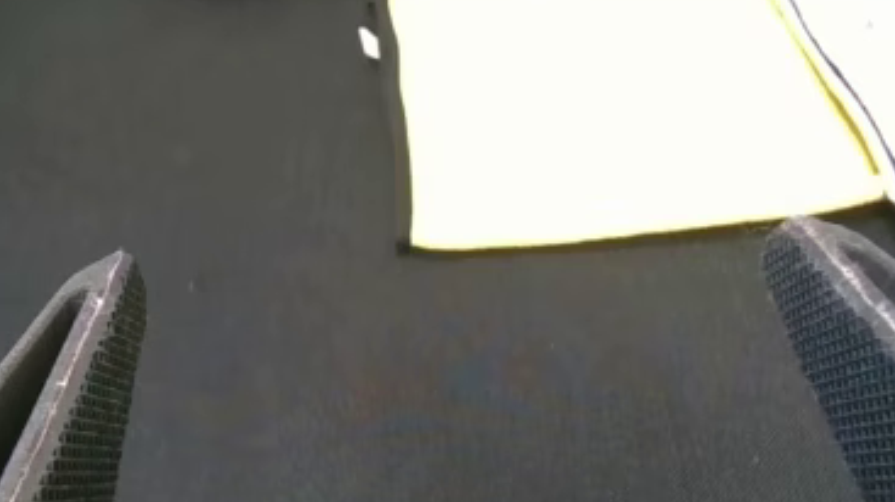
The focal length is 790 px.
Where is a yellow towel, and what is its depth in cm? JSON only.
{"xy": [625, 113], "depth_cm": 45.8}
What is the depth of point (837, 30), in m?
0.477
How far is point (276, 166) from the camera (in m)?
0.458
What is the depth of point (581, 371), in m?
0.362
